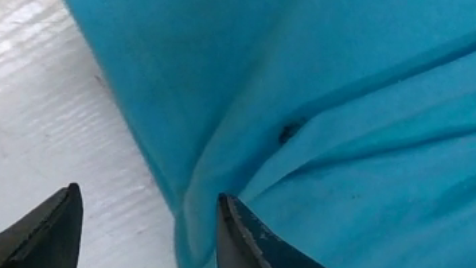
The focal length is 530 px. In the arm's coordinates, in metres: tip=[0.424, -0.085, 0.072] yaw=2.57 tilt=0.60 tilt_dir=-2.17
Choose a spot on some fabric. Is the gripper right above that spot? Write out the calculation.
Fabric: at (351, 42)
Spot straight below the gripper: (152, 147)
Error right in the picture ≈ 0.072 m
Error up in the picture ≈ 0.040 m
Picture right, in the arm's axes = (cos(yaw), sin(yaw)) = (cos(2.57), sin(2.57)) = (-0.841, 0.541)
Picture up, in the arm's axes = (-sin(yaw), cos(yaw)) = (-0.541, -0.841)
Move = error right * picture right + error up * picture up = 0.072 * (-0.841, 0.541) + 0.040 * (-0.541, -0.841) = (-0.082, 0.005) m
Target = tip + move = (0.424, -0.085) + (-0.082, 0.005) = (0.342, -0.080) m
Distance to move = sqrt((-0.082)^2 + 0.005^2) = 0.082 m
Lined up (within 0.02 m)? 0.082 >= 0.02, so no
